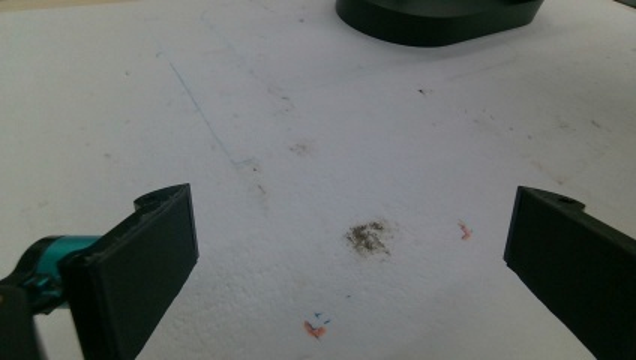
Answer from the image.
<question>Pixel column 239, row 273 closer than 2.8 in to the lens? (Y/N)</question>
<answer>N.</answer>
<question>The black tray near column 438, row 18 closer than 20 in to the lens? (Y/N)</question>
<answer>Y.</answer>
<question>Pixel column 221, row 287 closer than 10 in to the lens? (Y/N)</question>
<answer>Y.</answer>
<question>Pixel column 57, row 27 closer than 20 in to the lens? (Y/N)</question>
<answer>Y.</answer>
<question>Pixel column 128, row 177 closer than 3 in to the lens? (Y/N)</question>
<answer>N.</answer>
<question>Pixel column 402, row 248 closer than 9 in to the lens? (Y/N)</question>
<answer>Y.</answer>
